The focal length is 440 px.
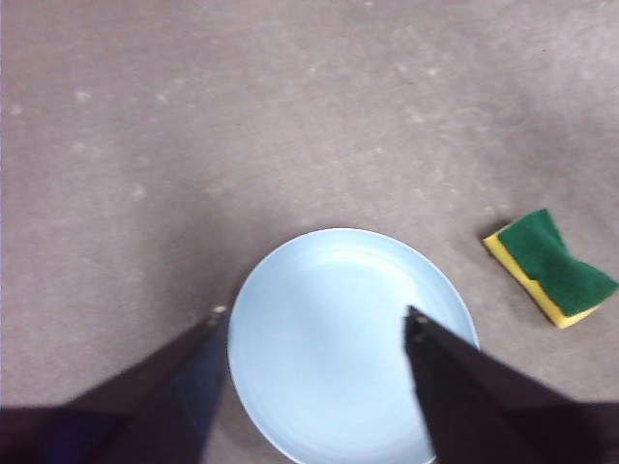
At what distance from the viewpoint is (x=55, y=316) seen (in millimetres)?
356

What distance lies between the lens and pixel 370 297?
0.39 m

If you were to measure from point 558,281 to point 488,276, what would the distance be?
0.193 feet

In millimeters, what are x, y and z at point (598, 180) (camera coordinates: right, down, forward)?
(327, -61, 513)

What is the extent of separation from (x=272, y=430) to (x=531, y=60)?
0.59m

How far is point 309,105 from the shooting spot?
51.5 centimetres

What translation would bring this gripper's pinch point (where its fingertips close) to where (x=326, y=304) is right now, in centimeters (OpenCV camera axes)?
(0.8, 3.6, 25.4)

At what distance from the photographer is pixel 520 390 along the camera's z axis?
3.27 inches

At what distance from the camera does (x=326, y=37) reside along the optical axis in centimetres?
58.4

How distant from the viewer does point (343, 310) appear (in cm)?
38.5

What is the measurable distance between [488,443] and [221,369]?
6.8 cm

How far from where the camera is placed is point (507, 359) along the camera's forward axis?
387mm

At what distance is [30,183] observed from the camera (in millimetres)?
416

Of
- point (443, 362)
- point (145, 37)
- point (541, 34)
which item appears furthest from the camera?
point (541, 34)

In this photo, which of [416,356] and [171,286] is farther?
[171,286]

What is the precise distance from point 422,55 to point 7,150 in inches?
19.57

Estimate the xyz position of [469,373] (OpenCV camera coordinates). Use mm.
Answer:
(31, 29, 89)

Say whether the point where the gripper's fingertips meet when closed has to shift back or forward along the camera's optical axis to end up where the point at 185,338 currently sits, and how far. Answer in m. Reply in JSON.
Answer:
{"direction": "back", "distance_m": 0.025}

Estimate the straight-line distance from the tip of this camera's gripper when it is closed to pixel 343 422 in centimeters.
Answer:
23.9

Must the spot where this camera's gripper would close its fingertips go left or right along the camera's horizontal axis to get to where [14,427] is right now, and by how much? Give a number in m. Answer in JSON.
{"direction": "left", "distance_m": 0.037}

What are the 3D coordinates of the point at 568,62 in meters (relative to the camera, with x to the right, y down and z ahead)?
(0.356, -0.242, 0.626)

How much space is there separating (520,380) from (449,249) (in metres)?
0.36

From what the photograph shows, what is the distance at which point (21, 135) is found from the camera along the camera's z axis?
1.454ft

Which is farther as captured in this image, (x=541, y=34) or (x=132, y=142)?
(x=541, y=34)

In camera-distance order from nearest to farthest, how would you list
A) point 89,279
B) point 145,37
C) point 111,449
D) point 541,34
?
point 111,449, point 89,279, point 145,37, point 541,34

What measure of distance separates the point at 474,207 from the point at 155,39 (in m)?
0.43
